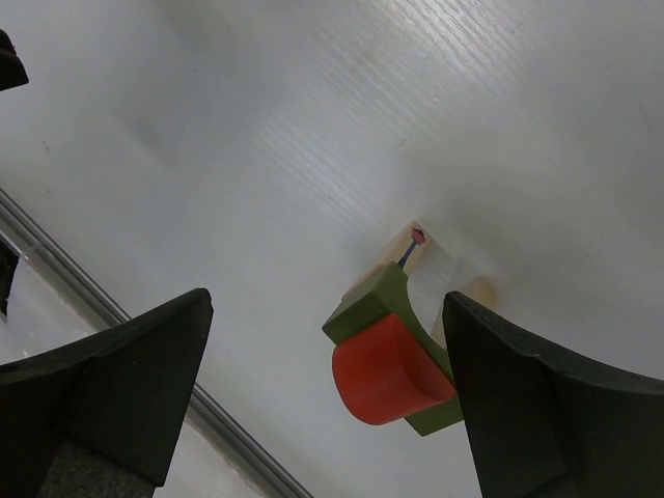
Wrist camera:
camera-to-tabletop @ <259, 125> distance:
24 cm.
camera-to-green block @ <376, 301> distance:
15 cm.
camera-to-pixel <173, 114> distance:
26 cm.
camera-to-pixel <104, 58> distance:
26 cm.
